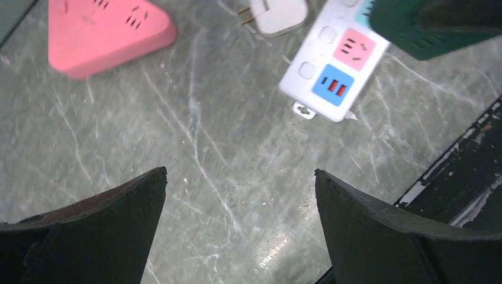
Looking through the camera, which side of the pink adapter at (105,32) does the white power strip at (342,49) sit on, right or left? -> Right.
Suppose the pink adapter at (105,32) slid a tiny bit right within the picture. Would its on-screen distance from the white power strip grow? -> No.
